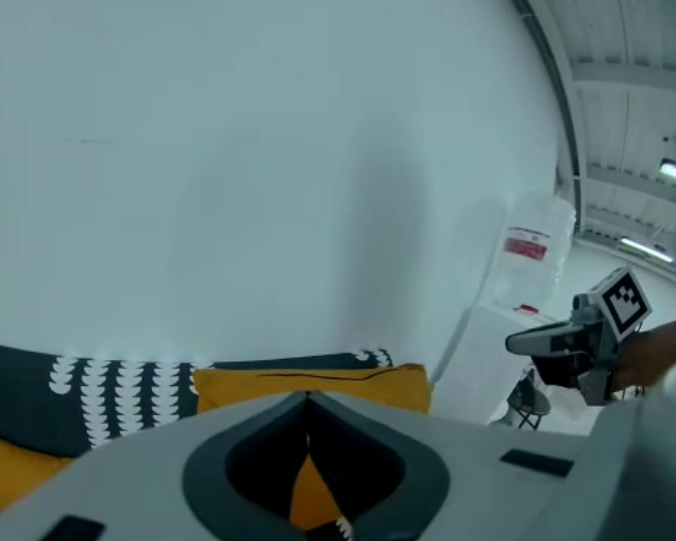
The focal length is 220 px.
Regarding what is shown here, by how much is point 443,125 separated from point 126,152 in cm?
69.8

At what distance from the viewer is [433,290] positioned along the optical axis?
2.274ft

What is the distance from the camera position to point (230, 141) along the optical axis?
0.29 meters

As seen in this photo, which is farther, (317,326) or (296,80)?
(317,326)

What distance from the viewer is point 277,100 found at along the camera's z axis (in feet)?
0.99

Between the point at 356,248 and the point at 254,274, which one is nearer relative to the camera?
the point at 254,274

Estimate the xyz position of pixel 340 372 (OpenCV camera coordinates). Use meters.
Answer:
(0.010, 0.204, 0.413)

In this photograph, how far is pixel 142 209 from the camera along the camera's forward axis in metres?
0.24

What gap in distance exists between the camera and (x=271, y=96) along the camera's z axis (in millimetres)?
295

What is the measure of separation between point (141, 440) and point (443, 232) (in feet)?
2.37

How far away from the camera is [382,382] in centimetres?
41.9

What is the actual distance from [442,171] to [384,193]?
227mm

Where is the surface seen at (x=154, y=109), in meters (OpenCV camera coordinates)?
(-0.254, -0.243, 0.209)

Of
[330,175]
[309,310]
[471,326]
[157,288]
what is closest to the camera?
[157,288]

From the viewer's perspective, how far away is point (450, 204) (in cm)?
61.8

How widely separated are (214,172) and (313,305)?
317 millimetres

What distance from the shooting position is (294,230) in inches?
15.33

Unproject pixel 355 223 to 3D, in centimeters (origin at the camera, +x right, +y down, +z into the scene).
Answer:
(3.7, -9.9, 45.7)

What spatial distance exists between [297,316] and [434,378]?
822 millimetres

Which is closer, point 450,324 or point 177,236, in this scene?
point 177,236

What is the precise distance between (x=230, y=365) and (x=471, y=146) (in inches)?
35.09

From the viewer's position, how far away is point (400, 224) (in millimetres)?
529

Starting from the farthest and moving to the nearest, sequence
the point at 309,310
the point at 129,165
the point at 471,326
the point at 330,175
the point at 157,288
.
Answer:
the point at 471,326 → the point at 309,310 → the point at 330,175 → the point at 157,288 → the point at 129,165
